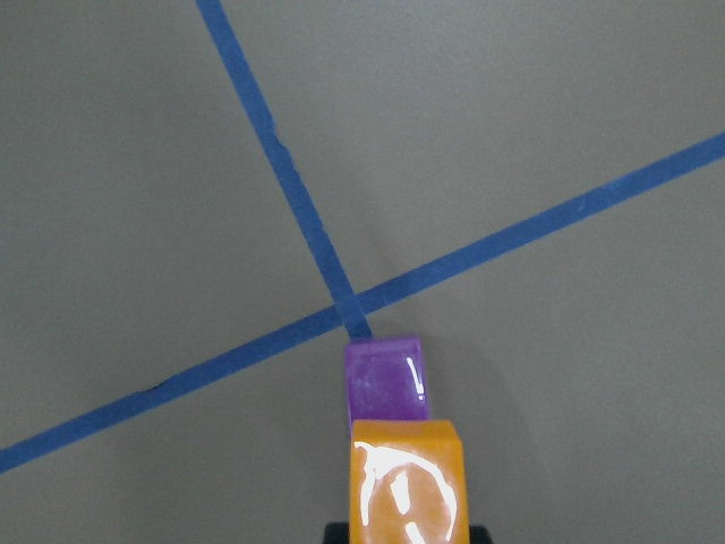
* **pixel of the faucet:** can't see any faucet
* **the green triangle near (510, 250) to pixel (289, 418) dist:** not found
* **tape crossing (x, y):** (354, 305)
